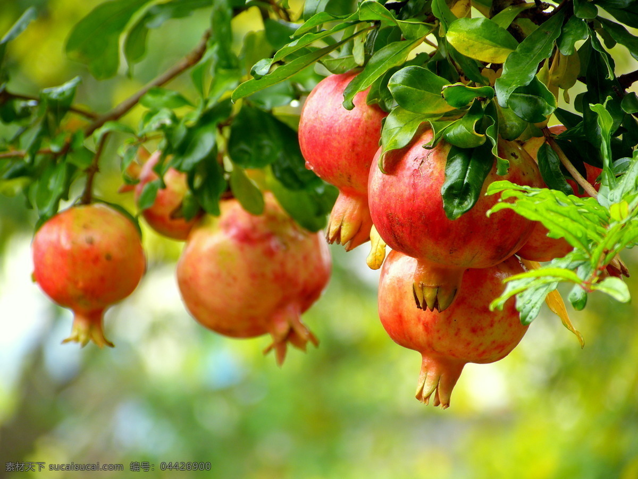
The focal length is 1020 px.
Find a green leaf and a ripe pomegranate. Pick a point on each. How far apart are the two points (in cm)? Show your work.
Green leaf: at (286, 70), depth ~ 47.9 cm
Ripe pomegranate: at (430, 224), depth ~ 44.5 cm
Gap across the image ~ 9.7 cm
Depth gap = 47.9 - 44.5 = 3.4 cm
Distance = sqrt(gap across the image**2 + depth gap**2) = sqrt(9.7**2 + 3.4**2) = 10.3 cm
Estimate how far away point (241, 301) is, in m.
0.714
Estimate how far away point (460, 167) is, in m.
0.432
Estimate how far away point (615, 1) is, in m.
0.472
